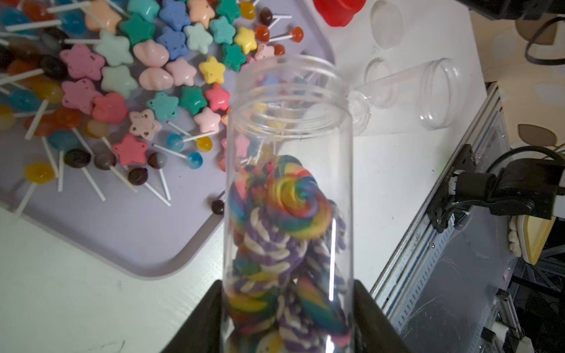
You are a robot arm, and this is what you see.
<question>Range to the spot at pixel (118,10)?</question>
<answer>Its depth is about 7 inches.</answer>
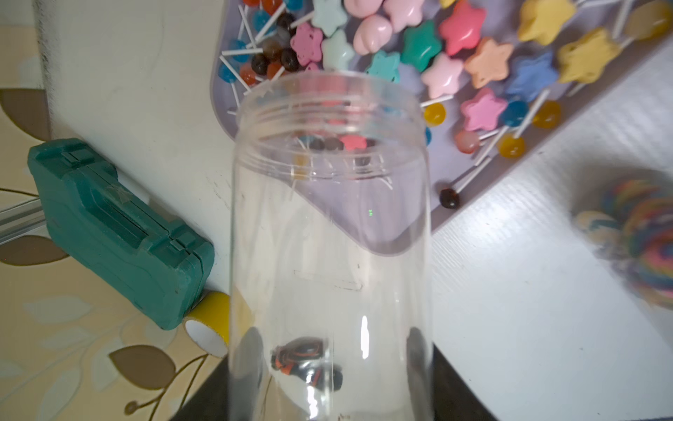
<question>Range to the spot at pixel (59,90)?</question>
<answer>Its depth is about 11 inches.</answer>
